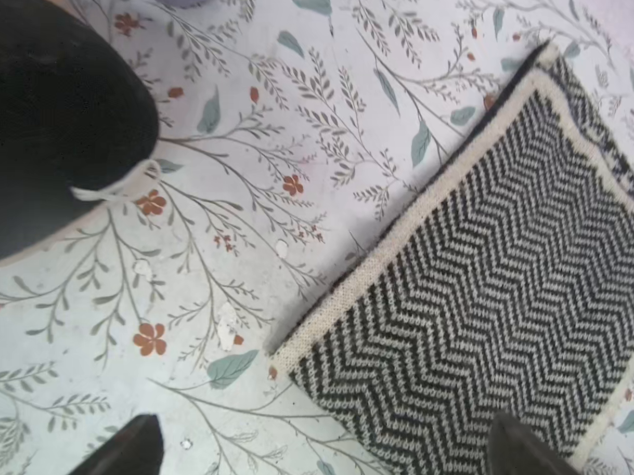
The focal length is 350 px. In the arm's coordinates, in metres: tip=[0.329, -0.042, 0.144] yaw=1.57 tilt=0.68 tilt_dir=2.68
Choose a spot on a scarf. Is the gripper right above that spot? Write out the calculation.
Scarf: pixel (479, 272)
Going straight down, the gripper lands at: (259, 347)
Gap right in the image ≈ 0.171 m
Gap up in the image ≈ 0.046 m
Image right, in the arm's axes = (cos(yaw), sin(yaw)) = (cos(1.57), sin(1.57)) = (0.001, 1.000)
Image up, in the arm's axes = (-sin(yaw), cos(yaw)) = (-1.000, 0.001)
Move = gap right × image right + gap up × image up = 0.171 × (0.001, 1.000) + 0.046 × (-1.000, 0.001) = (-0.046, 0.171) m
New position = tip + move = (0.329, -0.042) + (-0.046, 0.171) = (0.283, 0.129) m
Distance to move = √((-0.046)² + 0.171²) = 0.177 m
Lined up (within 0.02 m)? 0.177 ≥ 0.02, so no
